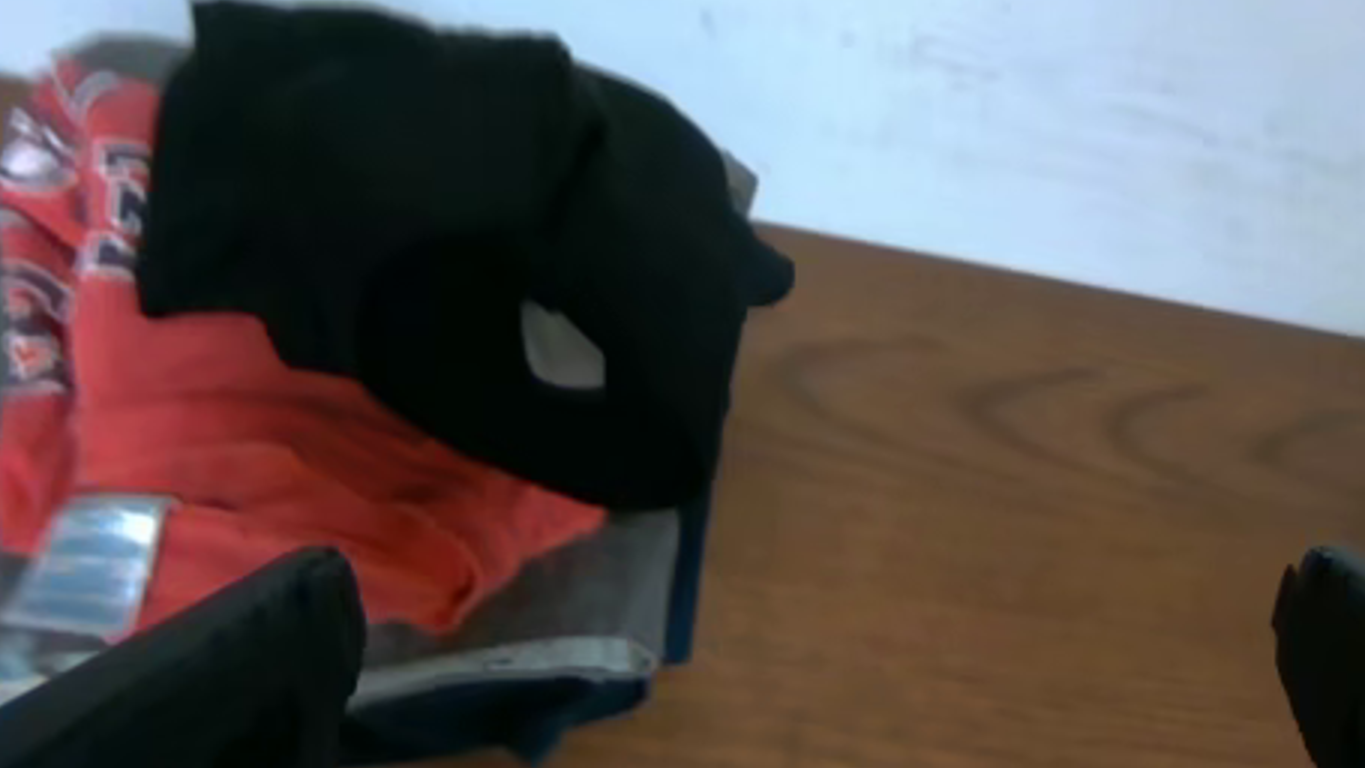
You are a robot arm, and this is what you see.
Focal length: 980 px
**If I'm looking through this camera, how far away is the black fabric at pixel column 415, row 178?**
26.1 centimeters

